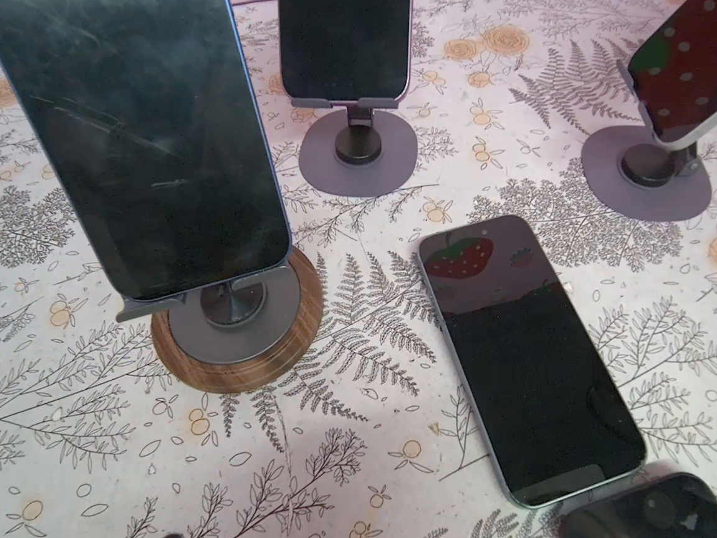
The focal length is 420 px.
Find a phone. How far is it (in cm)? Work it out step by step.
Position in the image: (559, 425)
Endpoints: (478, 223), (583, 490)
Size in the image = sqrt((583 - 478)**2 + (490 - 223)**2) = 287 px
True size ~ 14.5 cm
Depth = focal length * true size / size in the image = 420 * 14.5 / 287 = 21.2 cm
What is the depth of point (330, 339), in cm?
23.1
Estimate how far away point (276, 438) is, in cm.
20.7
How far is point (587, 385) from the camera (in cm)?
20.8
